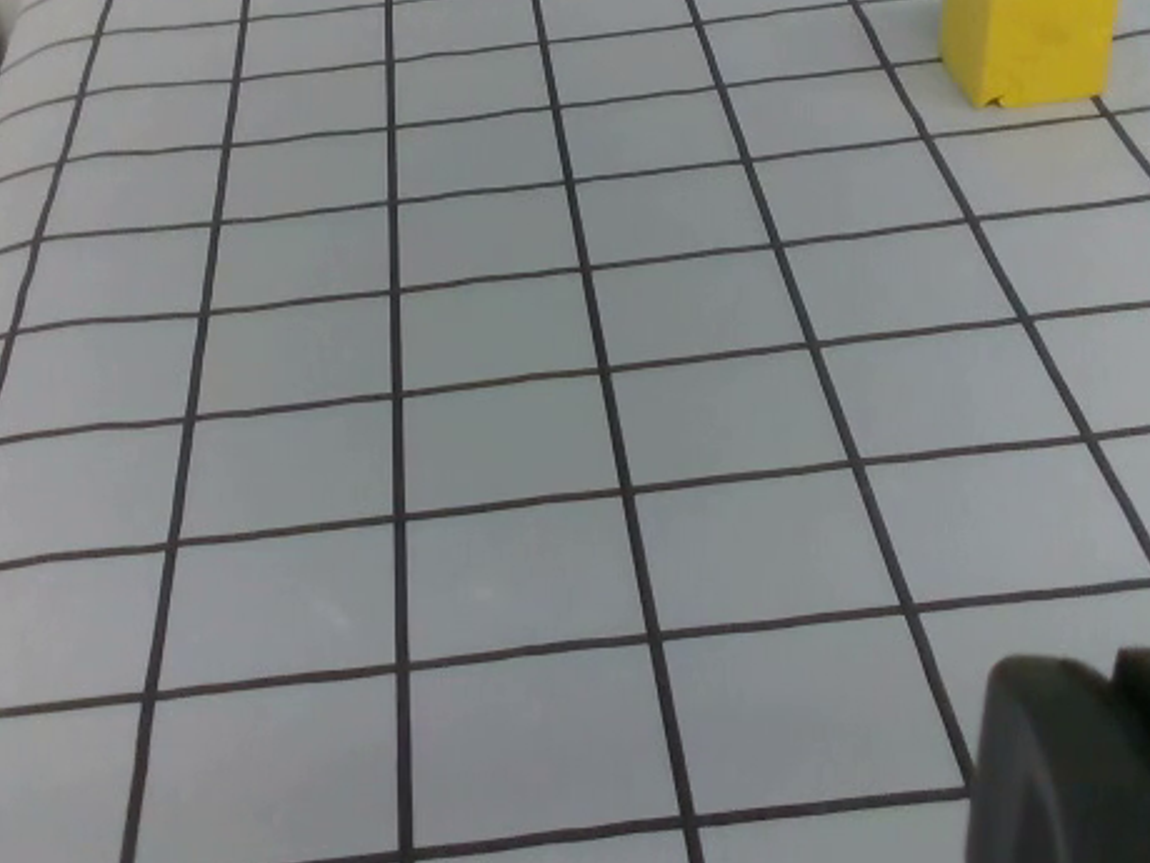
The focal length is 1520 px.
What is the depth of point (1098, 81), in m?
0.441
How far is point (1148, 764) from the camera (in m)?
0.093
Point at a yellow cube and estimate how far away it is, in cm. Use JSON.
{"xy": [1033, 11], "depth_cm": 42.3}
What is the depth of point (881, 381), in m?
0.359
